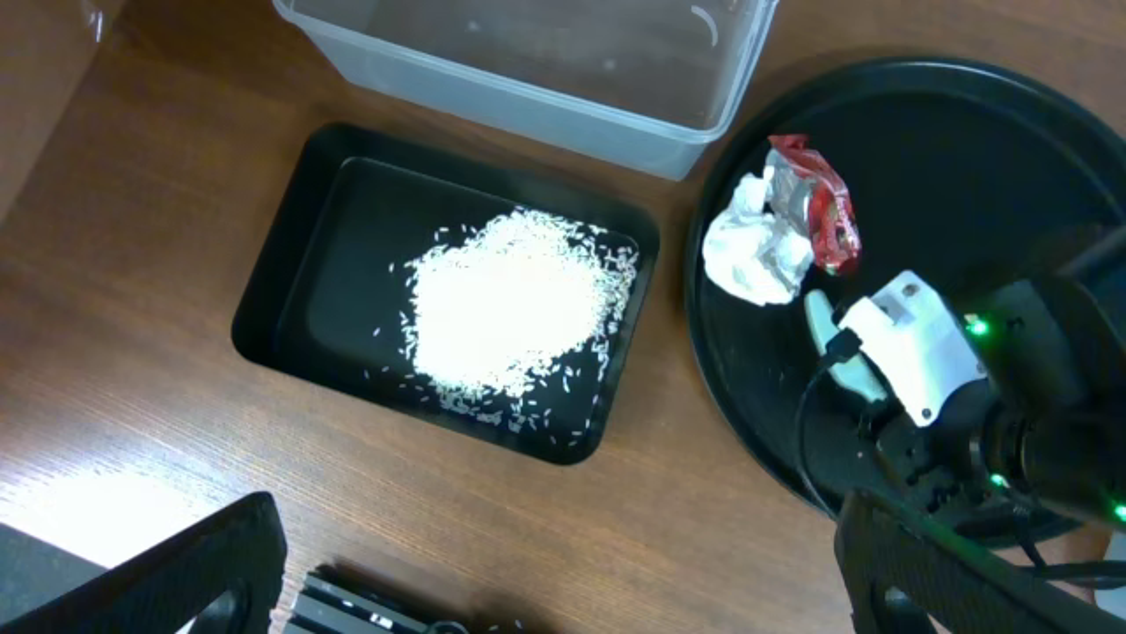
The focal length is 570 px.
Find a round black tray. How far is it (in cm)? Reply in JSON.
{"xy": [979, 164], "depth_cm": 44.1}
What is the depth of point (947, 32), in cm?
46.5
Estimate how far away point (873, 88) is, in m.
0.450
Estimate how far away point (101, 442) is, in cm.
42.1
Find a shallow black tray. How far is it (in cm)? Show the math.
Location: (380, 191)
Edge pixels: (271, 229), (627, 346)
Size in the image = sqrt((627 - 271)**2 + (346 - 229)**2) = 375 px
Real size ~ 27.3 cm
Depth = focal length * real size / size in the image = 570 * 27.3 / 375 = 41.5 cm
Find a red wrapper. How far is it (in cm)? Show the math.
Location: (831, 221)
Edge pixels: (797, 134), (848, 271)
Size in the image = sqrt((848 - 797)**2 + (271 - 134)**2) = 146 px
Real size ~ 11.1 cm
Depth = focal length * real size / size in the image = 570 * 11.1 / 146 = 43.3 cm
